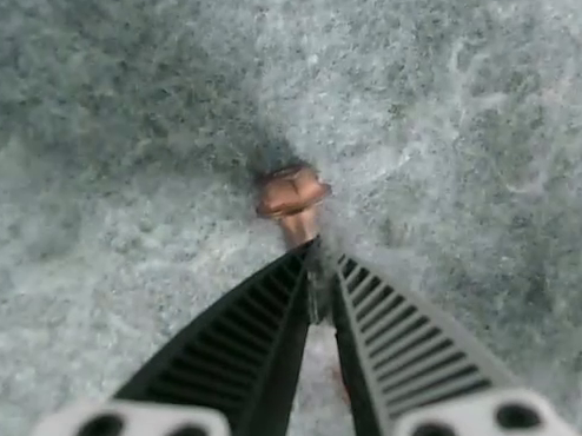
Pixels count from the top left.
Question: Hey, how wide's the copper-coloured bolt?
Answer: 2.0 centimeters

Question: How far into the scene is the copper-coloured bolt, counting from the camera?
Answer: 14.1 centimeters

